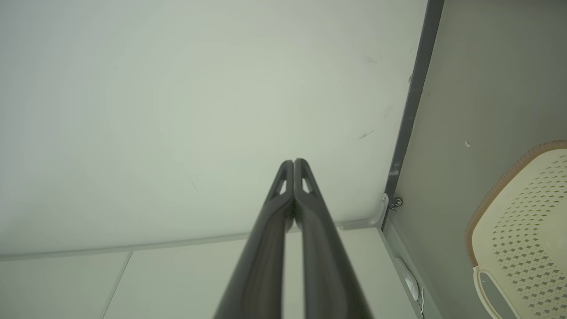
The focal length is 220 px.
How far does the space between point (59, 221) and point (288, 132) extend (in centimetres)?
108.1

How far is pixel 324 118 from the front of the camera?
726mm

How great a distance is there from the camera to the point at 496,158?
0.469 m

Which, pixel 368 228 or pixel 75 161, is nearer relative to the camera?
pixel 75 161

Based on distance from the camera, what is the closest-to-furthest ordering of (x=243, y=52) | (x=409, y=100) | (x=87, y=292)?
(x=243, y=52)
(x=409, y=100)
(x=87, y=292)

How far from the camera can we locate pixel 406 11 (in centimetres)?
55.4

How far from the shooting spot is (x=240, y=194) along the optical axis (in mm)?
902

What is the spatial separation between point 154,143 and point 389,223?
103.1 centimetres

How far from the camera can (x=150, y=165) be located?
2.552 ft

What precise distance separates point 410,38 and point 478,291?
1.995ft

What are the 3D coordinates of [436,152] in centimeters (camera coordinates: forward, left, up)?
(66.0, -46.6, 1.8)

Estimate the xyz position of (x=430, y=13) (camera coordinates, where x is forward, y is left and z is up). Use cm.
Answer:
(55.6, -38.3, 38.0)

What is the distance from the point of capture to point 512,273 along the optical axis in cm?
36.6

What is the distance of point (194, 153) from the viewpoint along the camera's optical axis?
0.766 meters

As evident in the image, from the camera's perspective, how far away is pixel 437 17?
1.847 feet

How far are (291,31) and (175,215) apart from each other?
0.853 metres

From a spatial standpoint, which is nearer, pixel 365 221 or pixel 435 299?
pixel 435 299

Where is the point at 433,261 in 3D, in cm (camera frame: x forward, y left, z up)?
(74.1, -51.4, -35.6)

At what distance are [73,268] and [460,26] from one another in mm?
1662

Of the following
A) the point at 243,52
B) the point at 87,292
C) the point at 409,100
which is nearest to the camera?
the point at 243,52

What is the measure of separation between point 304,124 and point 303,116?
0.095 ft

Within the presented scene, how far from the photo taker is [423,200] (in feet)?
2.503

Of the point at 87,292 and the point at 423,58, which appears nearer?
the point at 423,58
